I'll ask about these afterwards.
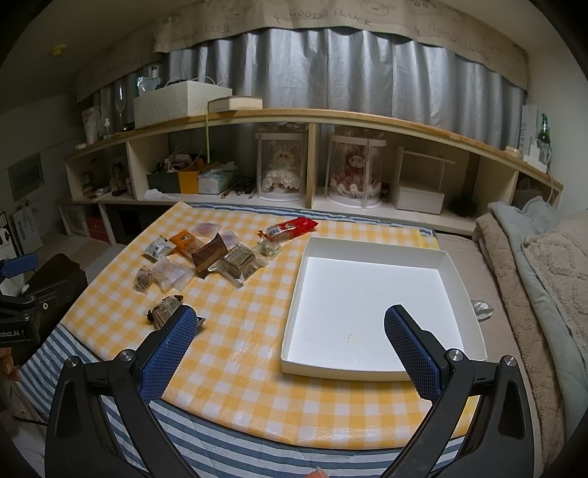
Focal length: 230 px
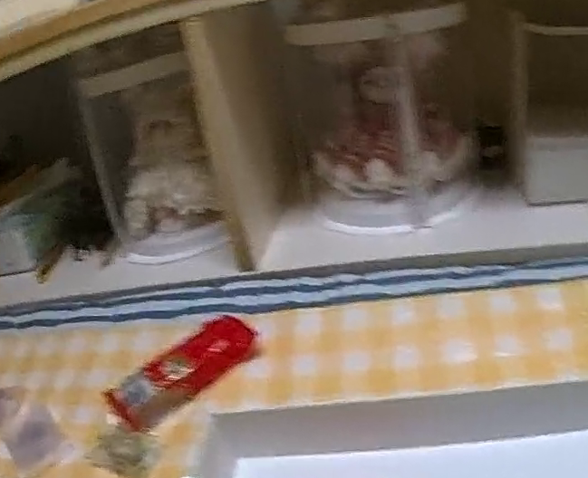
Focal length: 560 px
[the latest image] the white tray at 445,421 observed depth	324 mm
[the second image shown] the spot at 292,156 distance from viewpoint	635 mm
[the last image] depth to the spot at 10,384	480 mm
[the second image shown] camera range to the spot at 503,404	312 mm
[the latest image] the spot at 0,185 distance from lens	745 mm
